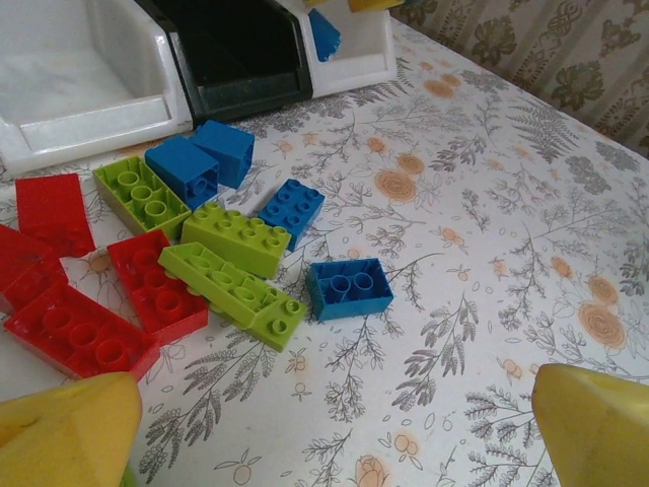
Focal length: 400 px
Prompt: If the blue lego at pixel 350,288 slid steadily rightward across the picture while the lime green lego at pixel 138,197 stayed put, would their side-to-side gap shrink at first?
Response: No.

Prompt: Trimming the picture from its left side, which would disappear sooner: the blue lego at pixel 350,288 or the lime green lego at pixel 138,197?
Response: The lime green lego.

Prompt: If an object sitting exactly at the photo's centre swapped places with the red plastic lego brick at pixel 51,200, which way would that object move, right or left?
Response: Left.

